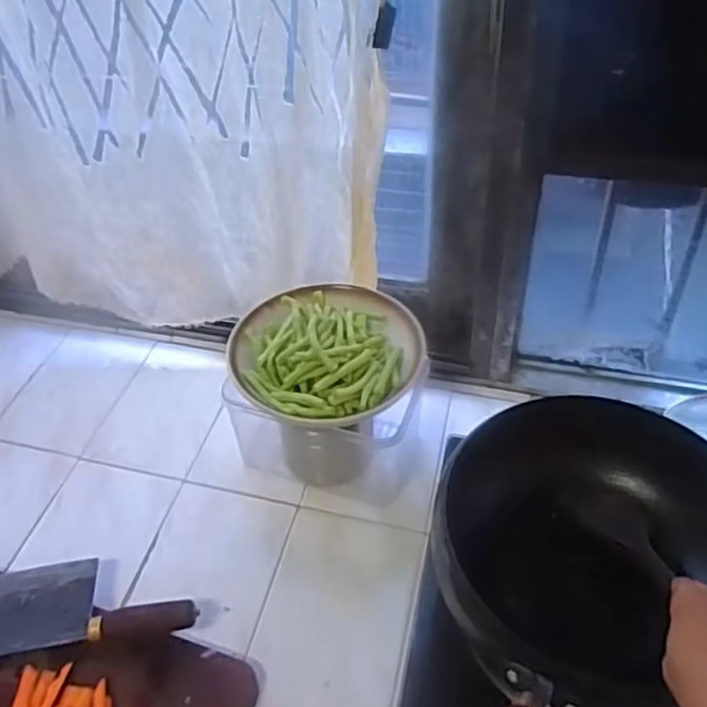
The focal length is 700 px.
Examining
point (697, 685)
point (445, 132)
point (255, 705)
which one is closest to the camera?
point (697, 685)

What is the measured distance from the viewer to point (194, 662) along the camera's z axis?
69.7 cm

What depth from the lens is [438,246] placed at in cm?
87.5

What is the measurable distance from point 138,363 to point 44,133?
358 mm

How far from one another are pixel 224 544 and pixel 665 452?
0.479m

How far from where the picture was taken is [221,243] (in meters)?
0.907

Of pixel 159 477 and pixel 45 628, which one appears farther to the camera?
pixel 159 477

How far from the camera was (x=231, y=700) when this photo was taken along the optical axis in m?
0.679

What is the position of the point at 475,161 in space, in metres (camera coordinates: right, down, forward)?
(0.134, -0.215, 0.760)

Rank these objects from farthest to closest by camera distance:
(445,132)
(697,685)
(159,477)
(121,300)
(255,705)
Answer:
(121,300)
(159,477)
(445,132)
(255,705)
(697,685)

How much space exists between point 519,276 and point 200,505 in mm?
468

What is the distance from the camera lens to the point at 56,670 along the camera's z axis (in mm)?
690

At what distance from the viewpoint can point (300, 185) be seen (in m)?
0.791

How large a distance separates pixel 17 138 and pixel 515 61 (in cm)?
59.5

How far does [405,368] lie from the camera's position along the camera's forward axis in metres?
0.772

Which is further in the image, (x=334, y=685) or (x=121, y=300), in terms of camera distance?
(x=121, y=300)

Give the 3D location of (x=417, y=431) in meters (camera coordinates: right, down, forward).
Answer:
(0.079, 0.092, 0.898)

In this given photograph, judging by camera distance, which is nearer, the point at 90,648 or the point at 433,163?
the point at 90,648

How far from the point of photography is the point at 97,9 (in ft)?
2.217

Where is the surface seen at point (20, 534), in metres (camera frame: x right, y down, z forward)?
(-0.389, 0.206, 0.825)

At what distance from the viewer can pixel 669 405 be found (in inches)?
35.62

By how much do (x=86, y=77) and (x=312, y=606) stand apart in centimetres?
61.9

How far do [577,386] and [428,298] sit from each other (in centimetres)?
22.3
